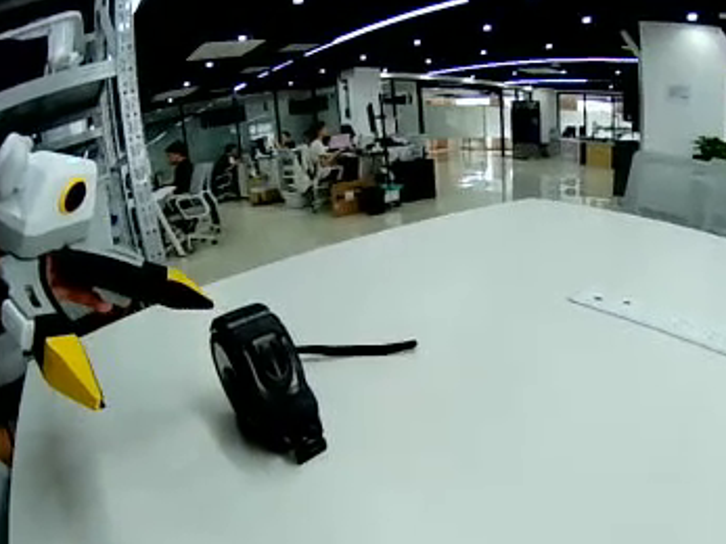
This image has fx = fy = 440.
Q: Estimate depth: point (609, 160). Use m. Reply in plain English.
A: Roughly 5.08 metres from the viewpoint.
Q: So how far away from us is the tape measure near (266, 377) in this picture in m? Reply in plain English.
A: 0.26 metres or so.
Q: Give me the range from the camera to point (463, 97). Use m. Reply in plain English.
A: 5.86 metres.
